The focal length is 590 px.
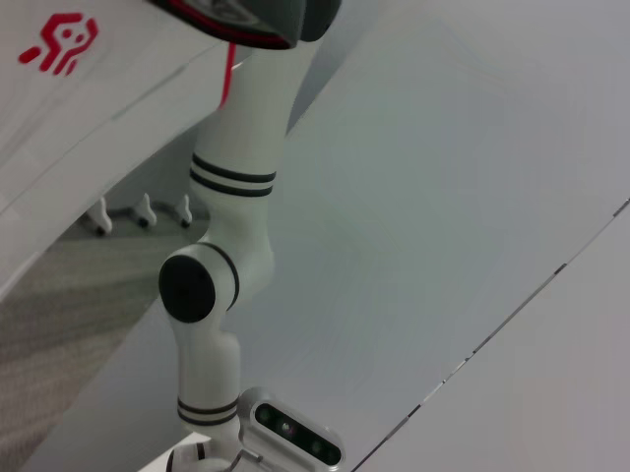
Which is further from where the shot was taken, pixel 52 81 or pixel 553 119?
pixel 553 119

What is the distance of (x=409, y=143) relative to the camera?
2.745 feet

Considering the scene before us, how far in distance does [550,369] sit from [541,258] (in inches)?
5.80

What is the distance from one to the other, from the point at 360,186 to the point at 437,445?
385mm

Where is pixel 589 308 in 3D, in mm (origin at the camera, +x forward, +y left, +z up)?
(769, -342, -91)

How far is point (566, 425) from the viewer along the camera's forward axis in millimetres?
789

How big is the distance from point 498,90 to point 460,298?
28.3 cm

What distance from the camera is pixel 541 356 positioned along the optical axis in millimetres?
793

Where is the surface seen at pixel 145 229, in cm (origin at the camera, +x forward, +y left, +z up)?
(343.4, 101.3, 4.5)

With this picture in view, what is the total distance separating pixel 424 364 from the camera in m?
0.85

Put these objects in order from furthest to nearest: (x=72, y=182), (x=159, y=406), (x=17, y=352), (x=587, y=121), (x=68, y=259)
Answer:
(x=68, y=259)
(x=17, y=352)
(x=159, y=406)
(x=587, y=121)
(x=72, y=182)

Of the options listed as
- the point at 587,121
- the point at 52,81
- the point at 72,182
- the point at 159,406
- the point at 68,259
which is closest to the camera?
the point at 52,81

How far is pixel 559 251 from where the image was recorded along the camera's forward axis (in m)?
0.78

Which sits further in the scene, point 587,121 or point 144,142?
point 587,121

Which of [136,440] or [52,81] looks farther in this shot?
[136,440]

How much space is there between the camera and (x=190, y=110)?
1.213 feet

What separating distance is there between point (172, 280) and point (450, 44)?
52.2cm

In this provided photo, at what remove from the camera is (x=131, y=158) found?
0.35 m

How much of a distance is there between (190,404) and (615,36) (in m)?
0.66

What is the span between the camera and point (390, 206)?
2.792 ft

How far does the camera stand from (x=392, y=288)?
0.86 metres

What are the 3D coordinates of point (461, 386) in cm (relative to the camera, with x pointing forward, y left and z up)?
(83.2, -19.4, -20.8)

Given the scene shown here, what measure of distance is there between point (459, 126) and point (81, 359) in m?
1.85
